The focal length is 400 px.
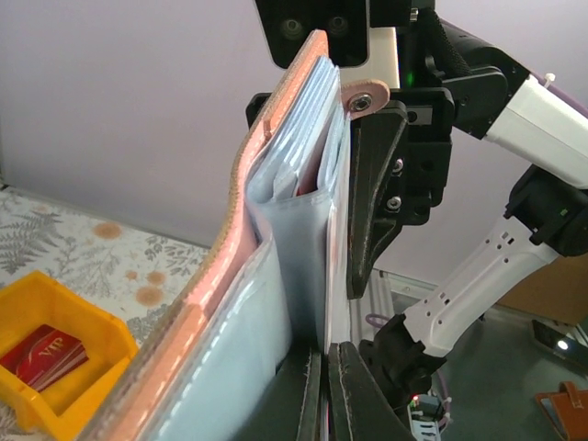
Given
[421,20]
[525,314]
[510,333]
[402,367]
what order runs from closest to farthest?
[421,20], [402,367], [510,333], [525,314]

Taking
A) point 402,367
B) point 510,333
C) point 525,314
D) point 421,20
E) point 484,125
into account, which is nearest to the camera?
point 421,20

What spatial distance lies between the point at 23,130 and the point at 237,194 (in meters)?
0.839

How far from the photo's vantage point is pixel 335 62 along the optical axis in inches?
6.84

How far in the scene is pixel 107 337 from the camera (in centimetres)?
50.6

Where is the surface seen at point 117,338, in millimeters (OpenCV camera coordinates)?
(-216, 145, 500)

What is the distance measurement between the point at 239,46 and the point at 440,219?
0.496m

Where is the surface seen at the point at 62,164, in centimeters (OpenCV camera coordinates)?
(-44.0, -10.6, 77.8)

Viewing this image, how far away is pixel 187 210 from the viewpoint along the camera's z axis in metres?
0.808

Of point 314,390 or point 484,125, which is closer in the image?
point 314,390

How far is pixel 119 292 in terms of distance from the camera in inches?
24.74

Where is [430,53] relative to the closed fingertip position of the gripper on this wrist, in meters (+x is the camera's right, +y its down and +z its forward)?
(0.081, -0.142, 0.155)

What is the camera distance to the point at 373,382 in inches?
2.72

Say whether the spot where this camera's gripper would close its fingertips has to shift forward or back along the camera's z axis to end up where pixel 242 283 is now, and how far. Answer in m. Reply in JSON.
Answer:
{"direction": "back", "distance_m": 0.025}

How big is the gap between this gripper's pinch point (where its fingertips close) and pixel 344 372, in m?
0.021

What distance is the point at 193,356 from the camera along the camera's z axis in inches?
2.26

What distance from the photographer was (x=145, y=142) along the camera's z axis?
0.742 metres

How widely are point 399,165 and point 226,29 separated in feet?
1.797

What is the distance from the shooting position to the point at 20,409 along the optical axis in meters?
0.429

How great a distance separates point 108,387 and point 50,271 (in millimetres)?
245

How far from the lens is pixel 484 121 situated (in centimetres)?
30.3

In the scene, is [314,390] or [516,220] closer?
[314,390]

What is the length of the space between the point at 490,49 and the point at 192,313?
278 millimetres

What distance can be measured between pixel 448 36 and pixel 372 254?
18.7cm

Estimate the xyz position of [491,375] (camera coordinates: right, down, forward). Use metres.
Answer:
(0.357, 0.280, 0.695)

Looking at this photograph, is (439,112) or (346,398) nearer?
(346,398)

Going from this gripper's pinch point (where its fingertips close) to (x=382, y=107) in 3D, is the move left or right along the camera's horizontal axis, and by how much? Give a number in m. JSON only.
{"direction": "right", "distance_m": 0.031}
